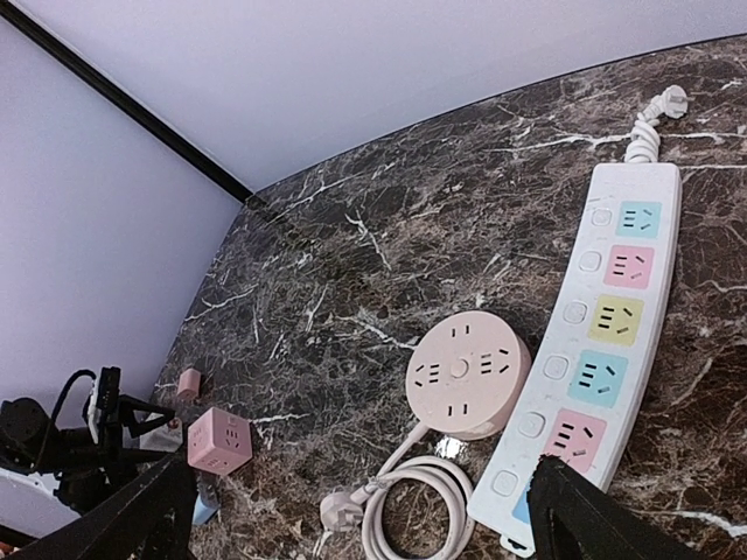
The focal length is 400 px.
If you sort the socket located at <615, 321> and the small pink block located at <218, 438> by negative x ascending, which is at index 0, the small pink block located at <218, 438> or the socket?
The socket.

If you scanned the image starting at its left edge, which would you reach last, the socket or the small pink block located at <218, 438>?
The socket.

